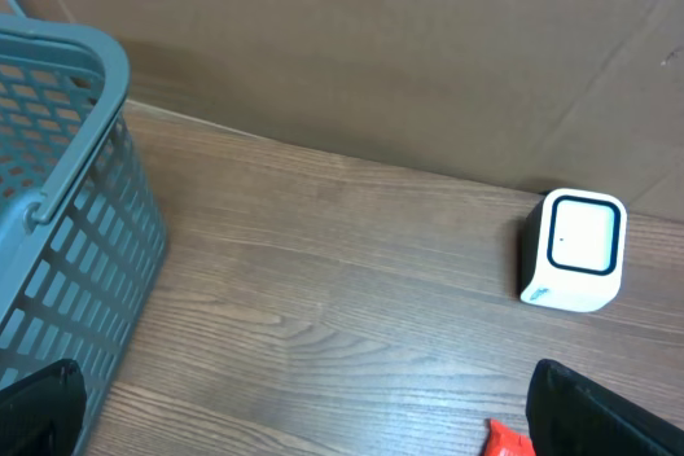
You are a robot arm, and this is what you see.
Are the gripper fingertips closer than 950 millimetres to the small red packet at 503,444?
Yes.
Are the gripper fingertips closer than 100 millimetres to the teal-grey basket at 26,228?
No.
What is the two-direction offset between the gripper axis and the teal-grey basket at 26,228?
Left: 181 millimetres, down: 46 millimetres.
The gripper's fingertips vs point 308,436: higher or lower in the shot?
Higher.
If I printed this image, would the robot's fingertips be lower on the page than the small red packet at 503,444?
No.
